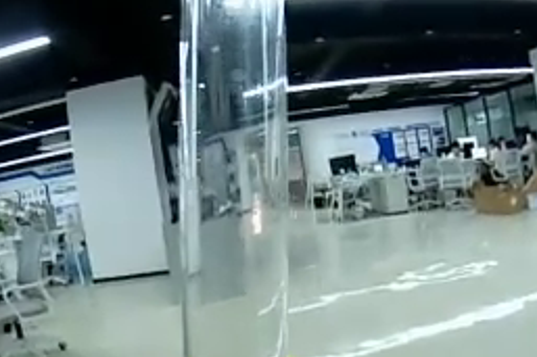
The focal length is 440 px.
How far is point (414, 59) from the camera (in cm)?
545.9
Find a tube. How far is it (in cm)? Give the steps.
Pixel: (230, 57)
Opposite edges: (184, 282), (285, 282)
Size in pixels = 285 − 184 = 101 px
Real size ≈ 2.1 cm
Distance = focal length × real size ÷ size in pixels = 440 × 2.1 ÷ 101 = 9.1 cm
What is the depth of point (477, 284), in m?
3.073
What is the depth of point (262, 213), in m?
0.089
